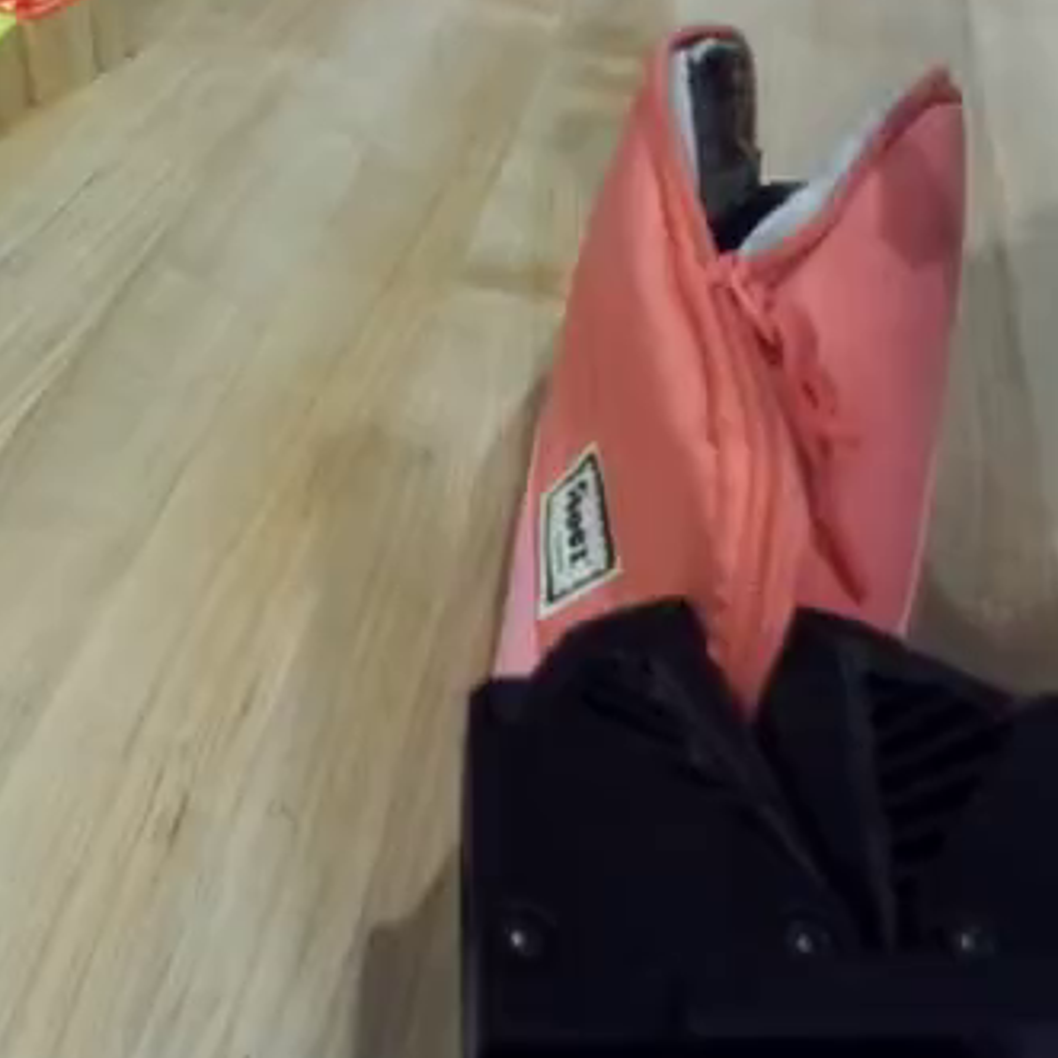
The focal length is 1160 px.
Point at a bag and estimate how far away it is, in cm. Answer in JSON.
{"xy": [739, 372], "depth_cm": 21.2}
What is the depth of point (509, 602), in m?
0.257
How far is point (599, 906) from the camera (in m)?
0.111
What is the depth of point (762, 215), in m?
0.241
